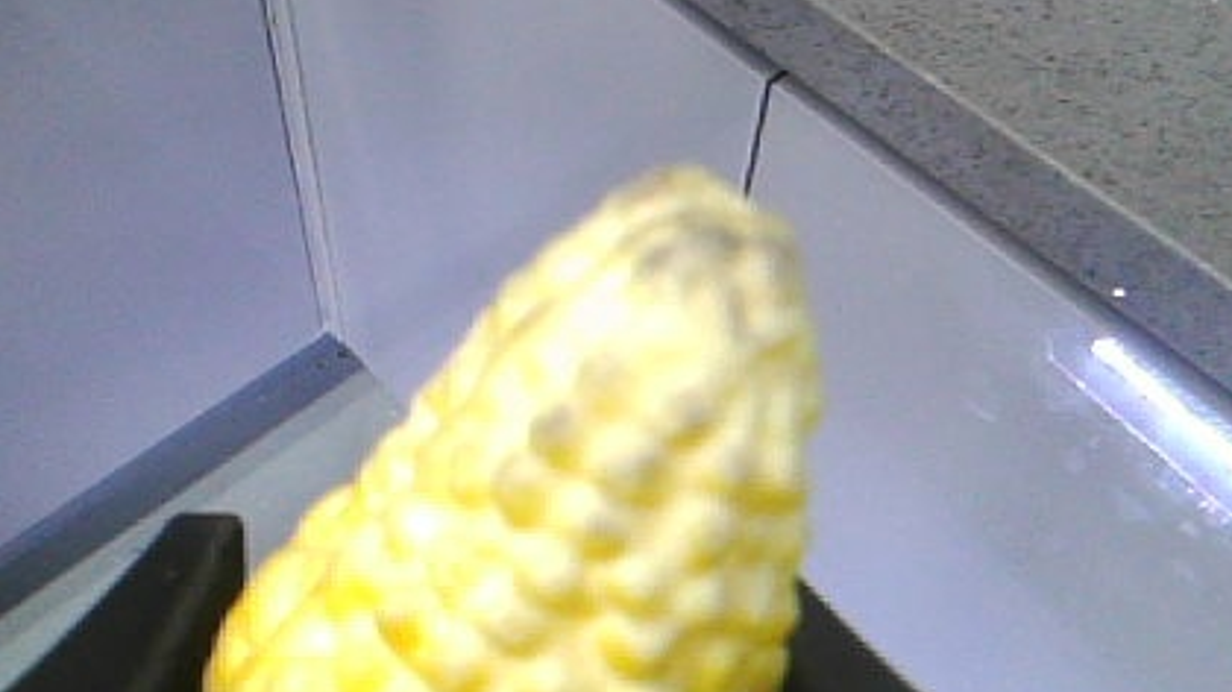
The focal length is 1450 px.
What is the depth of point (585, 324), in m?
0.087
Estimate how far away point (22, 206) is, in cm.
97.6
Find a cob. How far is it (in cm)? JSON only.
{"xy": [497, 678], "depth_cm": 8.1}
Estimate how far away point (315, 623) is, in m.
0.088
